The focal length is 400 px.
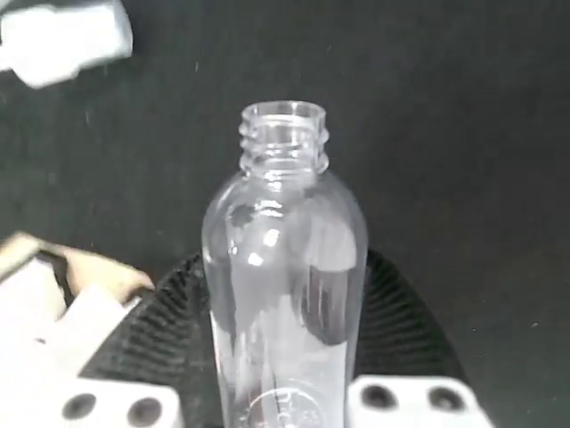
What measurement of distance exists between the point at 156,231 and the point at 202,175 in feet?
0.122

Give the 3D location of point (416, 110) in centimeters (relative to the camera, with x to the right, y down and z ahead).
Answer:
(5.8, -4.3, 17.4)

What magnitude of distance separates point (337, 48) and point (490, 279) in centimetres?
14.0

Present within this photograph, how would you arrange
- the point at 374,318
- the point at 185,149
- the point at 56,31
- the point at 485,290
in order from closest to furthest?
1. the point at 374,318
2. the point at 56,31
3. the point at 185,149
4. the point at 485,290

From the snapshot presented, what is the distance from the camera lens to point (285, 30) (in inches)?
6.31

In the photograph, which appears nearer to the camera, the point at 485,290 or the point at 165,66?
the point at 165,66

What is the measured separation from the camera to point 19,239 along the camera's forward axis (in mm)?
194

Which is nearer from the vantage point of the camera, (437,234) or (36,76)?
(36,76)

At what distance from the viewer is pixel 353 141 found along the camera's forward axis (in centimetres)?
17.9

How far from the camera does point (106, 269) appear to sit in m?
0.202

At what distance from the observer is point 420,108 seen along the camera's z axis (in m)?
0.174

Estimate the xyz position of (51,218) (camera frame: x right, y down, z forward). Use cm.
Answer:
(-10.7, 0.4, 19.1)

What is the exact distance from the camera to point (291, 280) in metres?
0.110

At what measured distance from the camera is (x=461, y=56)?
0.544ft

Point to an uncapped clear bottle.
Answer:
(286, 214)

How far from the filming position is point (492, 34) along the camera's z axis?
0.163 m

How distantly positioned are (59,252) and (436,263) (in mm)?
187

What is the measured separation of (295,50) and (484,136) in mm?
91
